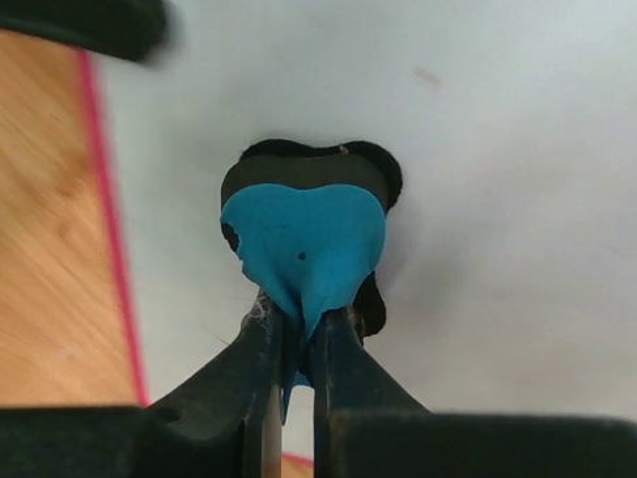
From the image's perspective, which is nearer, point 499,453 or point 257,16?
point 499,453

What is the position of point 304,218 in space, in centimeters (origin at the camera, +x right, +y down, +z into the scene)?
(-0.3, -0.4, 11.5)

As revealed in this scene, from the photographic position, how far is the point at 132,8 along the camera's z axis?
109 millimetres

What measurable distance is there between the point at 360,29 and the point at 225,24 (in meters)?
0.027

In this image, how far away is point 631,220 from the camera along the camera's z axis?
0.128m

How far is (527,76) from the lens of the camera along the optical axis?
0.360 feet

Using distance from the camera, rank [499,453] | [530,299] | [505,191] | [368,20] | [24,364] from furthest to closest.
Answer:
[24,364], [530,299], [505,191], [368,20], [499,453]

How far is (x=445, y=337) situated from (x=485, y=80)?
8.7 cm

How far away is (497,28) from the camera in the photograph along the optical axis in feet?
0.341

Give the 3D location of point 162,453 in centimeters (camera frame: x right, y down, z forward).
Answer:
(-1.1, 1.5, 3.9)

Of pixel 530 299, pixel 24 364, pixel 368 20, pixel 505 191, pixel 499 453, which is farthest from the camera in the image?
pixel 24 364

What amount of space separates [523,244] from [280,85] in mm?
71

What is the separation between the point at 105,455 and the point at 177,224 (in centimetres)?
13.4

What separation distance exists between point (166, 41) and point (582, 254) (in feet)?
0.358

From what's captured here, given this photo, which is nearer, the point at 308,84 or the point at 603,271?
the point at 308,84

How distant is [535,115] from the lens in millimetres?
116

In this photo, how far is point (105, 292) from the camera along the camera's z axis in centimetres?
29.1

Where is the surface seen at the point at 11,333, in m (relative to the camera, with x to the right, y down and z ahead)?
(-0.156, 0.048, 0.287)

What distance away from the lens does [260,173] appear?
121mm

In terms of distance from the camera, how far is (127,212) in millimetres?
163

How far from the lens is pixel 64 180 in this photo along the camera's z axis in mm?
296

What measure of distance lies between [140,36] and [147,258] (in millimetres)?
81

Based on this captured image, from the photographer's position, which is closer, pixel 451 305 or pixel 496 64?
pixel 496 64
